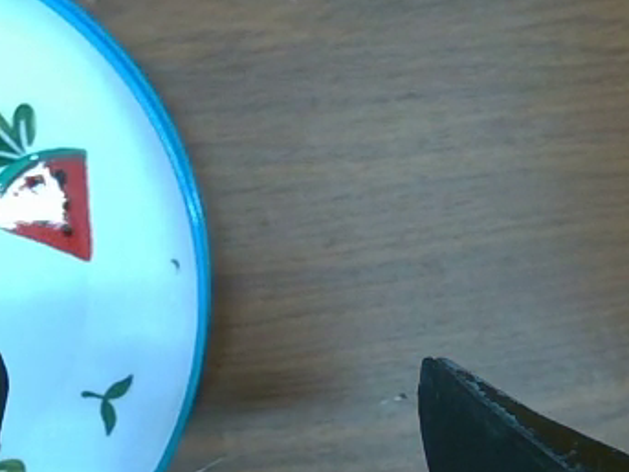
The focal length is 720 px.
Who is nearer to the camera, point (129, 116) or point (272, 146)?
Point (129, 116)
Would point (266, 346) be more than 0.31 meters from the camera in this shot? Return a boolean.
False
If I'm looking through this camera, how far away is point (54, 359), in m?
0.204 meters
At what distance from the camera does point (556, 46) appear, in m?
0.243 meters
How far is point (272, 146) located from point (266, 346), in m?
0.065 meters
